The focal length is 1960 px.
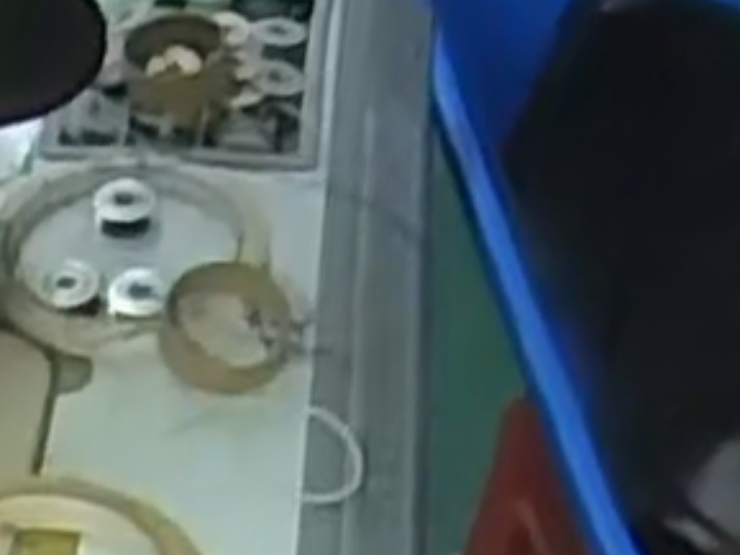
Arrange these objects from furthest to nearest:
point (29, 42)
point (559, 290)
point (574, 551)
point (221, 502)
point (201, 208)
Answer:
point (574, 551) > point (559, 290) > point (201, 208) > point (221, 502) > point (29, 42)

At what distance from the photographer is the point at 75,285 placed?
2.056 feet

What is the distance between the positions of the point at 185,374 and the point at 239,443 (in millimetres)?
27

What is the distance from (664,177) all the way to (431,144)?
8.46 inches

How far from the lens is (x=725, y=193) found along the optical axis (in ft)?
3.02

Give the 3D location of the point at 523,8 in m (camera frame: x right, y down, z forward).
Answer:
(0.078, -0.137, 1.002)

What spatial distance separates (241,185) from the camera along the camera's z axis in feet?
2.21

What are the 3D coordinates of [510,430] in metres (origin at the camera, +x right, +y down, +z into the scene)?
(0.069, 0.075, 0.985)

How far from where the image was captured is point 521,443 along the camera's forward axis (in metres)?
0.99

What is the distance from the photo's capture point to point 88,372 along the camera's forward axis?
60.9 centimetres

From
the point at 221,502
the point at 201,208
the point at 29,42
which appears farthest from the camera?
the point at 201,208

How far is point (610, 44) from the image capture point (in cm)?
96.0

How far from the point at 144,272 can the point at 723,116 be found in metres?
0.41

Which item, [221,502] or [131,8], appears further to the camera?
[131,8]

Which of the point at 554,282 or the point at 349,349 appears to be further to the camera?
the point at 554,282

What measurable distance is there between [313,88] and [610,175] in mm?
253

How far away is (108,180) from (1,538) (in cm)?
15.6

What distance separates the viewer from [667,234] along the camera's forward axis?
2.973 feet

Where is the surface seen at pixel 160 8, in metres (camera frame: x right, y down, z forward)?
(-0.079, -0.102, 0.734)

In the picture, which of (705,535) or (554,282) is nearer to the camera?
(705,535)

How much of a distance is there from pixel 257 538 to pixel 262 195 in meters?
0.14

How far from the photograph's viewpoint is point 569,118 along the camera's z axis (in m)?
0.94

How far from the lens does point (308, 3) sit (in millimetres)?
752
